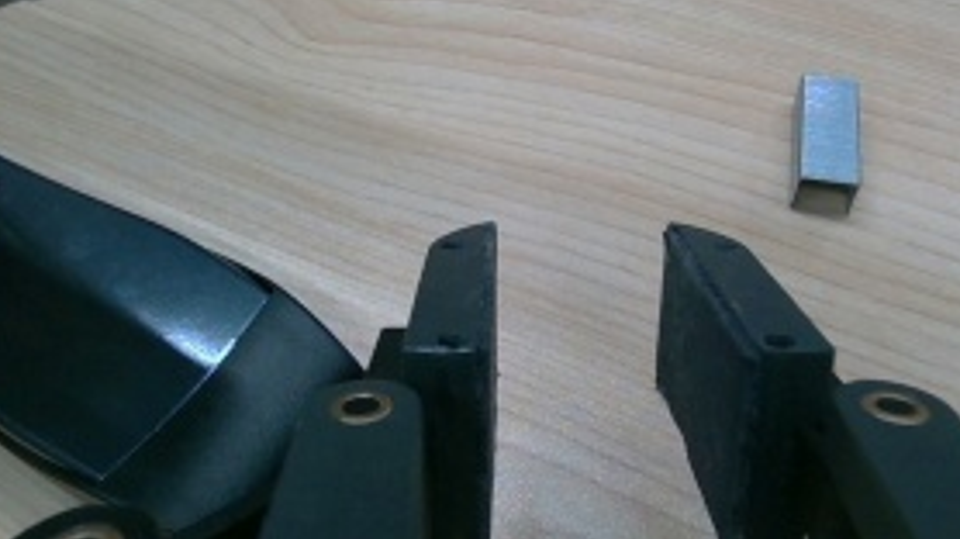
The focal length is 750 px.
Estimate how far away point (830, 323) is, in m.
0.15
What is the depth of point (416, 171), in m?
0.18
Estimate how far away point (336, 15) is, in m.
0.23
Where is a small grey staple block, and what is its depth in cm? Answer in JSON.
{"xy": [827, 115], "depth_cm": 17.1}
